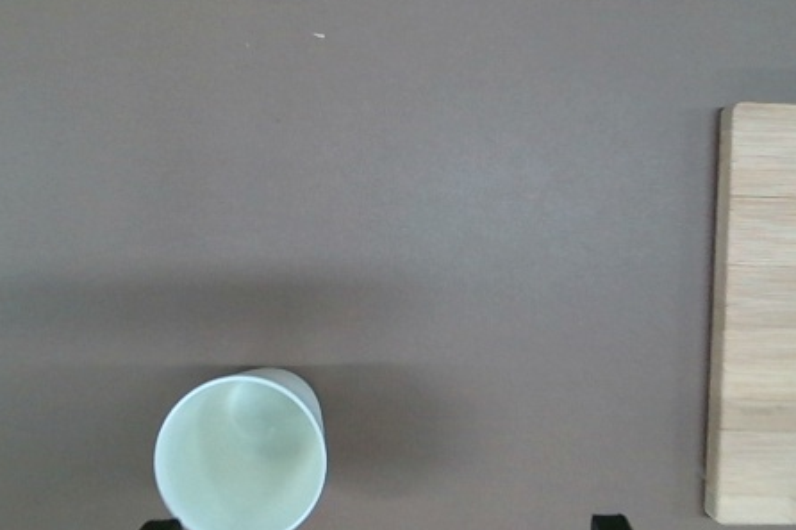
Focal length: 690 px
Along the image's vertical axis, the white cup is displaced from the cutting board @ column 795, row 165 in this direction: down.
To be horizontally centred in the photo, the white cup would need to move right.
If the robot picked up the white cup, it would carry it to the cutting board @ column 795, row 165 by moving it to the right in the frame.
